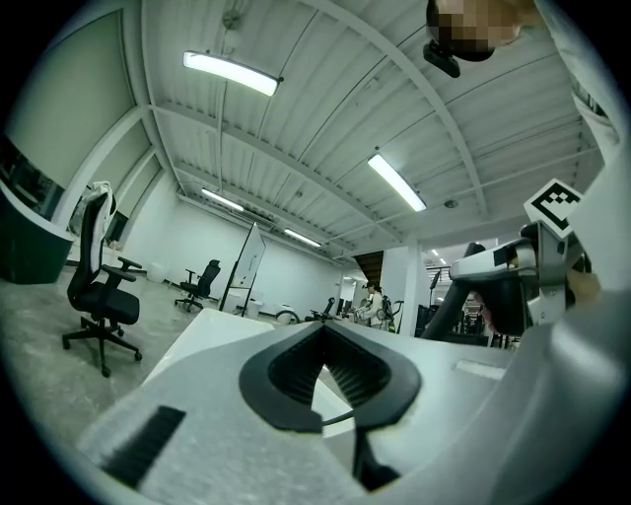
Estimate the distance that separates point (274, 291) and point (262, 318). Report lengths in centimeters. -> 96.6 centimeters or so.
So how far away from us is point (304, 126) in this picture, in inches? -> I'd say 64.2 inches.
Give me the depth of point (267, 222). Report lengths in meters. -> That's 4.189 meters.
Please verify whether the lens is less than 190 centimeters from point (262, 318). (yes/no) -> no
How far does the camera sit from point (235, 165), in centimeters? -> Depth: 253.4 centimeters.
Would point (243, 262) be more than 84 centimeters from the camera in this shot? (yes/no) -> yes
